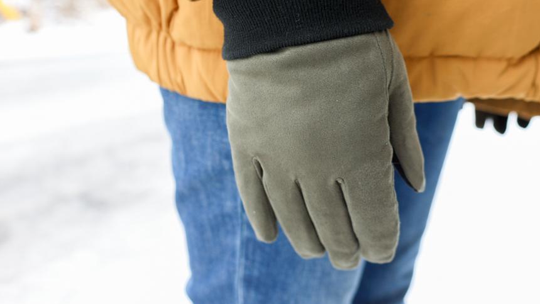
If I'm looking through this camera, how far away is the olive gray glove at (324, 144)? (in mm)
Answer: I'd estimate 567 mm.
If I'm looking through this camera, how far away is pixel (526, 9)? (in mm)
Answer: I'd estimate 665 mm.
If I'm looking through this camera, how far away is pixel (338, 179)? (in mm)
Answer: I'd estimate 587 mm.
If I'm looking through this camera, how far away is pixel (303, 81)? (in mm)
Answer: I'd estimate 557 mm.
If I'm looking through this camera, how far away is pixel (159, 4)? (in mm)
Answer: I'd estimate 691 mm.
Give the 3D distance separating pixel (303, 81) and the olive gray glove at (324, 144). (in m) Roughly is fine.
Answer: Around 0.06 m, point to point.
